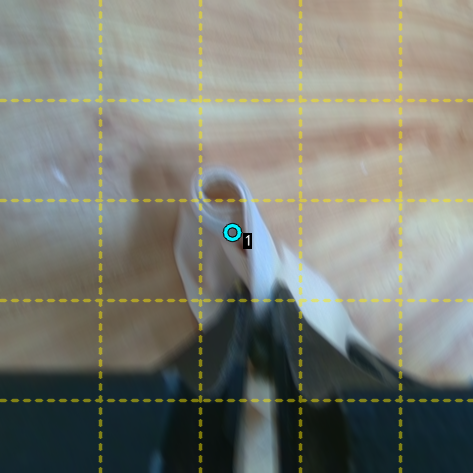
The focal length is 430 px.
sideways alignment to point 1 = 1.0 cm to the left
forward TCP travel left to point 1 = 1.1 cm
